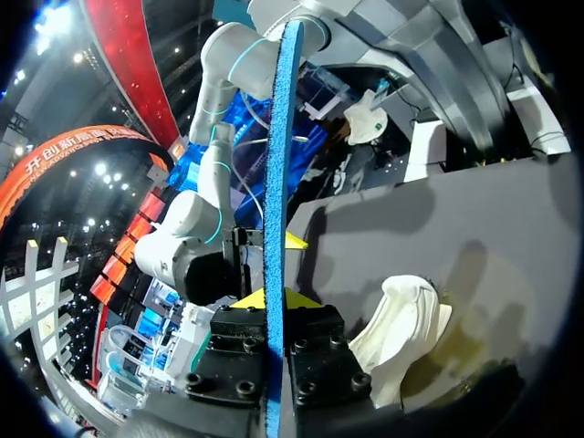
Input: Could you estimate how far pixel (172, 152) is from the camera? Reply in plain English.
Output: Along the camera's viewing axis, pixel (172, 152) is 566.2 cm out.
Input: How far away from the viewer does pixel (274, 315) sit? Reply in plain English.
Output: From where the picture was taken, pixel (274, 315) is about 7.0 cm away.
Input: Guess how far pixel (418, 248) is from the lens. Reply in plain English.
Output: The distance from the camera to pixel (418, 248) is 29.4 cm.
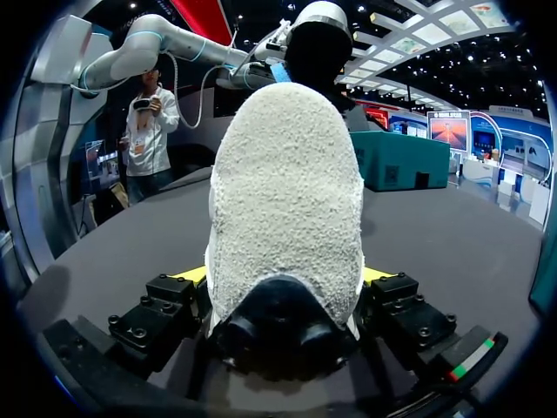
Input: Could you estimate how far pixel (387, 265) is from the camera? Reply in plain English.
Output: Along the camera's viewing axis, pixel (387, 265) is 15.3 cm out.
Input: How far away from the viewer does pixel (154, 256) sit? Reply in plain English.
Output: From where the picture was taken, pixel (154, 256) is about 17.4 cm away.
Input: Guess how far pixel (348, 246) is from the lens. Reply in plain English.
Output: The distance from the camera to pixel (348, 246) is 6.5 cm.
